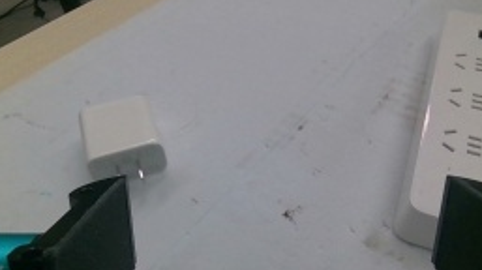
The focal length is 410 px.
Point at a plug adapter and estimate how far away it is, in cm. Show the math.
Position in the image: (124, 150)
Edges: (84, 148), (155, 132)
Size in the image = √((155 - 84)² + (148 - 132)²) = 73 px
Actual size ≈ 4.4 cm
Depth = focal length · actual size / size in the image = 410 · 4.4 / 73 = 24.7 cm
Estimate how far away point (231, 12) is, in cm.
38.8
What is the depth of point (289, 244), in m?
0.234
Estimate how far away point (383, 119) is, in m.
0.296
